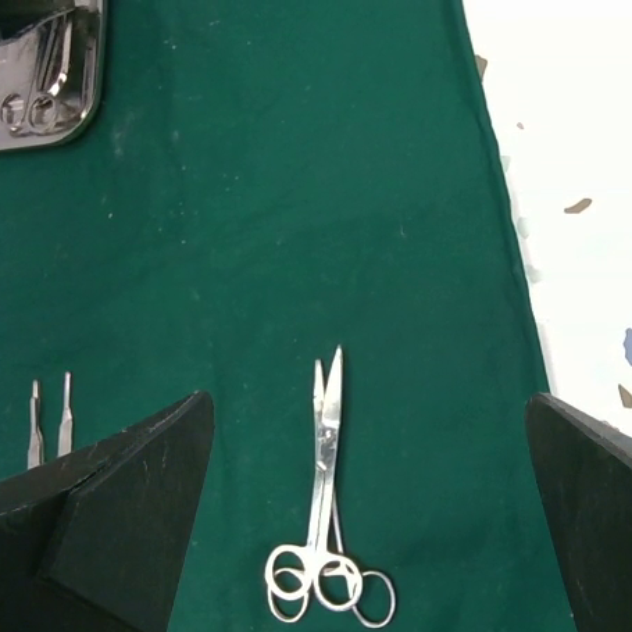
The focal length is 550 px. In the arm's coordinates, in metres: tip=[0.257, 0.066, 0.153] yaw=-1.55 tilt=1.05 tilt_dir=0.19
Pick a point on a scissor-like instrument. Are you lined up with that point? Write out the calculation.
Scissor-like instrument: pixel (324, 563)
Going straight down, the gripper lands at: (447, 414)
Error right in the picture ≈ -0.067 m
Error up in the picture ≈ -0.078 m
Picture right, in the arm's axes = (cos(yaw), sin(yaw)) = (cos(-1.55), sin(-1.55)) = (0.021, -1.000)
Picture up, in the arm's axes = (-sin(yaw), cos(yaw)) = (1.000, 0.021)
Move = error right × picture right + error up × picture up = -0.067 × (0.021, -1.000) + (-0.078) × (1.000, 0.021) = (-0.079, 0.065) m
Goal = tip + move = (0.257, 0.066) + (-0.079, 0.065) = (0.178, 0.131) m
Length of the move = √((-0.079)² + 0.065²) = 0.102 m
Lined up (within 0.02 m)? 0.102 ≥ 0.02, so no
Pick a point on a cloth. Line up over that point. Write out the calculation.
Cloth: pixel (281, 193)
Going straight down, the gripper lands at: (447, 414)
Error right in the picture ≈ -0.092 m
Error up in the picture ≈ 0.128 m
Picture right, in the arm's axes = (cos(yaw), sin(yaw)) = (cos(-1.55), sin(-1.55)) = (0.021, -1.000)
Picture up, in the arm's axes = (-sin(yaw), cos(yaw)) = (1.000, 0.021)
Move = error right × picture right + error up × picture up = -0.092 × (0.021, -1.000) + 0.128 × (1.000, 0.021) = (0.126, 0.095) m
Goal = tip + move = (0.257, 0.066) + (0.126, 0.095) = (0.383, 0.161) m
Length of the move = √(0.126² + 0.095²) = 0.158 m
Lined up already (within 0.02 m)? 0.158 ≥ 0.02, so no
